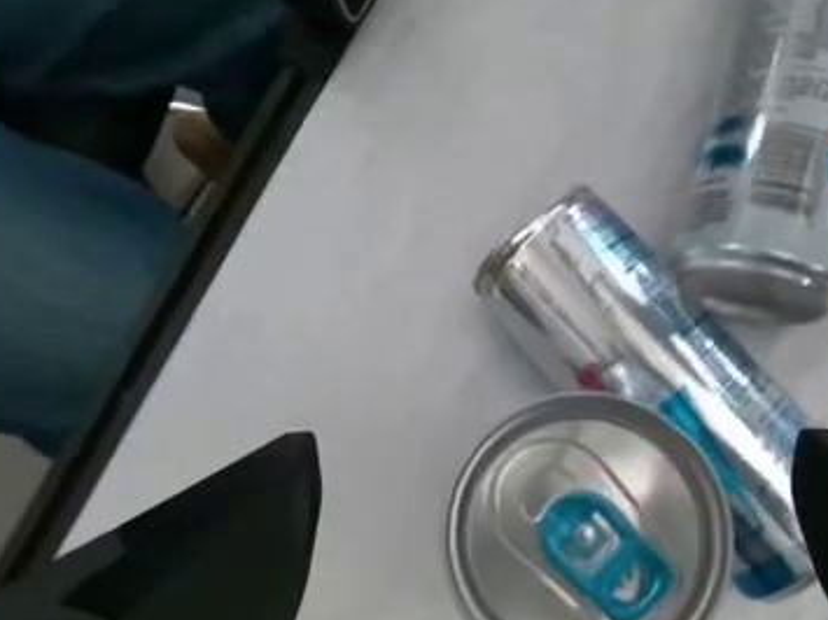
**How far must you still advance to be level with the upright can at pixel <588, 537>? Roughly is fine. Don't use digits.**
twenty-three millimetres

**How much up or down, in gripper terms, separates the jaws' aim from the upright can at pixel <588, 537>? Roughly is fine. Don't use digits.**
down by twenty-five millimetres

**sideways move needed to align with the upright can at pixel <588, 537>? Roughly is fine. Don't use digits.**
right by ten millimetres

